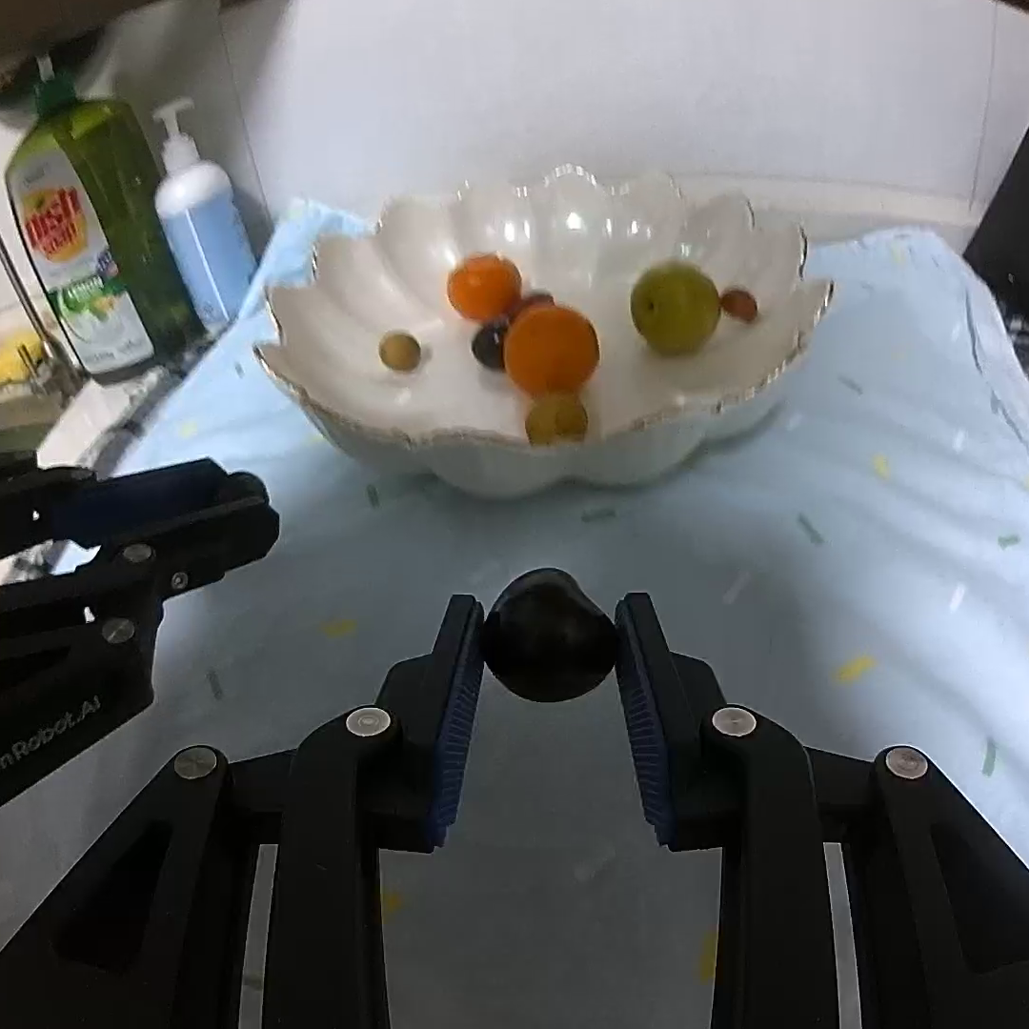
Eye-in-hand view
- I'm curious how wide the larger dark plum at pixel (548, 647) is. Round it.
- 3cm
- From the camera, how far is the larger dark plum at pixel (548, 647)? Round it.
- 11cm
